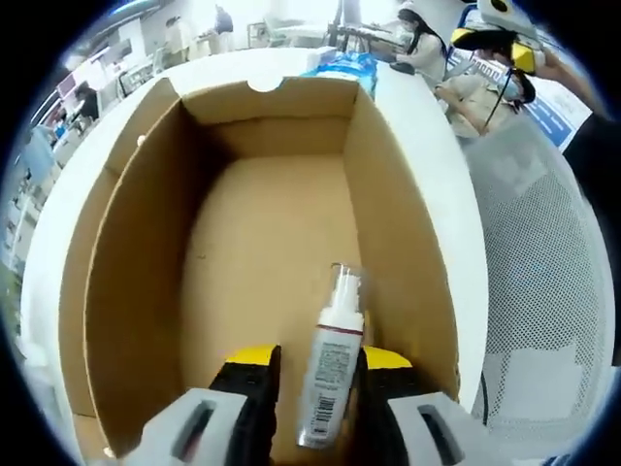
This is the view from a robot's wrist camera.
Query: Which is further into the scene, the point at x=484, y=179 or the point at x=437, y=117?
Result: the point at x=437, y=117
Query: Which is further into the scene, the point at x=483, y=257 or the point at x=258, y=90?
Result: the point at x=483, y=257
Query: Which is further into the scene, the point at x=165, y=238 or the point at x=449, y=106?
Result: the point at x=449, y=106
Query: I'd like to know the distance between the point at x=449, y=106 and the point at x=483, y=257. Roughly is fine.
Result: around 101 centimetres
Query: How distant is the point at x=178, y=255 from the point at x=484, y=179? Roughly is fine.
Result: around 40 centimetres
